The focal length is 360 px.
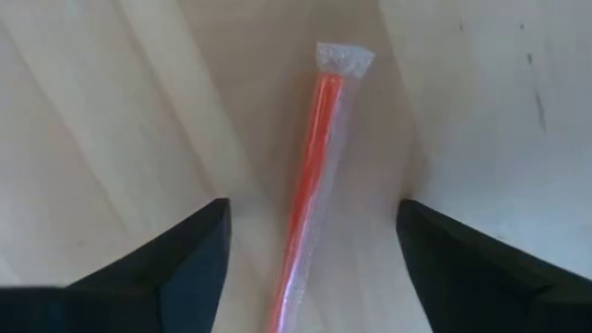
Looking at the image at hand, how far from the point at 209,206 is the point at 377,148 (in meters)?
0.048

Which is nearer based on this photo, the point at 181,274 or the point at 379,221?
the point at 181,274

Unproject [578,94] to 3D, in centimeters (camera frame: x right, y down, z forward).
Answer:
(6.9, -1.8, 9.2)

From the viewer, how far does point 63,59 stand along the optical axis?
9.2 cm

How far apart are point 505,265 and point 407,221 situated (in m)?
0.031

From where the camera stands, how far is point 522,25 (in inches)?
3.43

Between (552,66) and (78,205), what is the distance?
0.432 ft

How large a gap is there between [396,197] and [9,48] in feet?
0.363

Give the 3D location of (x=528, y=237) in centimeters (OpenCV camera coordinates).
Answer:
(6.4, 2.0, 10.3)

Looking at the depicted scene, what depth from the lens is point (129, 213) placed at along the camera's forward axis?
0.343ft

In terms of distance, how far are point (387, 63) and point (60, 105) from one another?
0.285 feet

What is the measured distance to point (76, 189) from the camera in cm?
10.2

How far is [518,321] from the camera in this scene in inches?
2.43

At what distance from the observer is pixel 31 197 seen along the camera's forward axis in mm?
104

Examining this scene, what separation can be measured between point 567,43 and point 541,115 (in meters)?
0.018

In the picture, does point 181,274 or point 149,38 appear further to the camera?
point 149,38

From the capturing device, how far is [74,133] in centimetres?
9.7

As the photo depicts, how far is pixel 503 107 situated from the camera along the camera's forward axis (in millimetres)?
93

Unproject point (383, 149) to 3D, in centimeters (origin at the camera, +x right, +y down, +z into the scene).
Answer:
(2.3, -0.5, 9.8)

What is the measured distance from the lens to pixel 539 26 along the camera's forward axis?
87 mm
